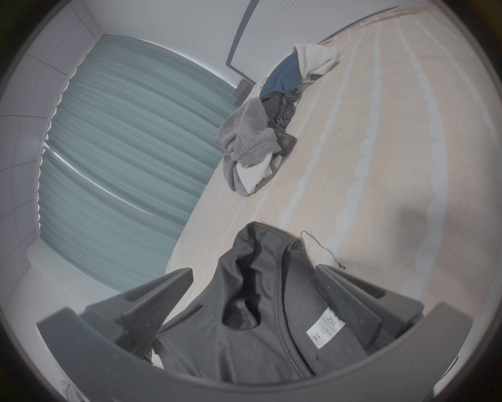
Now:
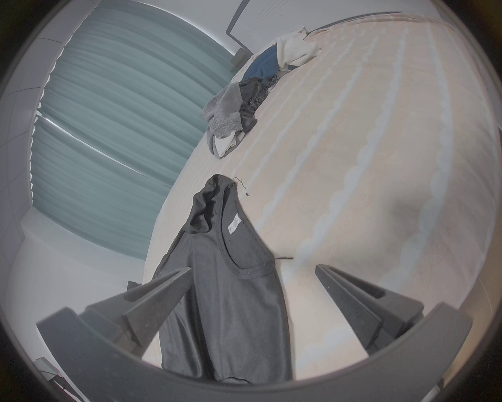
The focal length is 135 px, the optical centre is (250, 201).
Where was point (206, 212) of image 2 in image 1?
[247, 292]
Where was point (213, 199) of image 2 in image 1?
[254, 266]
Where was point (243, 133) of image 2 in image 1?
[280, 158]
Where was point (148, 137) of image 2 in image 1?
[156, 176]
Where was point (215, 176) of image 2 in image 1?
[250, 225]
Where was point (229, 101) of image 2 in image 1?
[253, 117]
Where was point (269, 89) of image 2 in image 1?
[295, 103]
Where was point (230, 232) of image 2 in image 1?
[318, 342]
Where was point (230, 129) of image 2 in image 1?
[264, 151]
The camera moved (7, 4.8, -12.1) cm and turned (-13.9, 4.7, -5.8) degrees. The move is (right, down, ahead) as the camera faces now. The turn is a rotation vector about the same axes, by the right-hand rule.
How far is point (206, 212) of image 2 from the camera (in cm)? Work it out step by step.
Match in image 1: (247, 292)
Lens distortion: too large to triangulate
Estimated depth ~ 29.6 cm
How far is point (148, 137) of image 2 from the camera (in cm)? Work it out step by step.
Match in image 1: (156, 176)
Lens distortion: too large to triangulate
Estimated depth ~ 118.1 cm
